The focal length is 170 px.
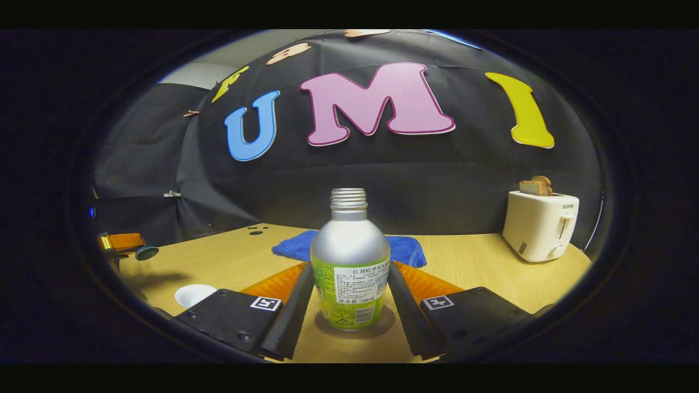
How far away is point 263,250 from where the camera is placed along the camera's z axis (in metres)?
0.36

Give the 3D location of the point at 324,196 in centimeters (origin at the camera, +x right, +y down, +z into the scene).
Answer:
(-7.3, -4.2, 46.5)

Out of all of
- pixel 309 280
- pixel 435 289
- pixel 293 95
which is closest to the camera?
pixel 435 289

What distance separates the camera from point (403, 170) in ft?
1.19

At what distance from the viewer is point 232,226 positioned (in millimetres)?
601

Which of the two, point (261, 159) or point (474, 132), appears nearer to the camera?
point (474, 132)

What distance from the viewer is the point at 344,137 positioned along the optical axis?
14.54 inches

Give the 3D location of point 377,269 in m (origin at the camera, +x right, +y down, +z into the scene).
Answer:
(0.020, 0.050, 0.112)

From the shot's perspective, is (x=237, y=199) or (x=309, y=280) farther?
(x=237, y=199)

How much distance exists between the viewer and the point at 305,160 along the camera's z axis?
0.43 metres

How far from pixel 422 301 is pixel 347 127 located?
40.6 centimetres

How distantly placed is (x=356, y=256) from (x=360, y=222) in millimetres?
30

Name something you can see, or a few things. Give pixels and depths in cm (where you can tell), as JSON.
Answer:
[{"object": "white teacup", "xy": [195, 295]}, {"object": "pale wooden table", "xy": [469, 267], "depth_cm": 21.0}, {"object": "blue cloth", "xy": [404, 248], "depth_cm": 29.6}, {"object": "white toaster", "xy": [539, 225]}, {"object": "green label", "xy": [326, 297], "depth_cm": 11.7}]

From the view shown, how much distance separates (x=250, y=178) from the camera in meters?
0.53

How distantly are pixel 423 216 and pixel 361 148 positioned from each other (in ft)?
0.81

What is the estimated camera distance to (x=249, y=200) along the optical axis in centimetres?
58.9

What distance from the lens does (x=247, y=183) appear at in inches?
21.68

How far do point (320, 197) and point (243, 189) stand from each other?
37.8 cm
